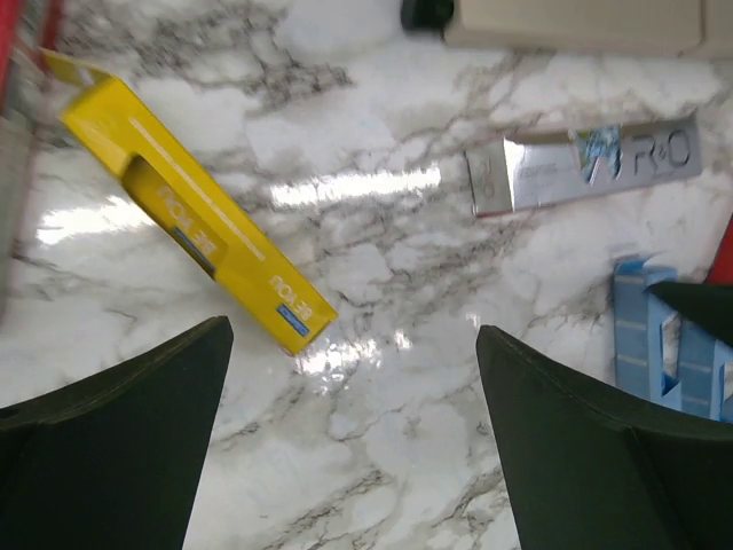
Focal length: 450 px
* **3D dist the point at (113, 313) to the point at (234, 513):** 14.2 centimeters
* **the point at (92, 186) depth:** 23.4 centimeters
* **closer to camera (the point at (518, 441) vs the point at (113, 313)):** the point at (518, 441)
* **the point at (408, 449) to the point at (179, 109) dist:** 26.2 centimeters
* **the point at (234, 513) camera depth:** 27.5 centimeters
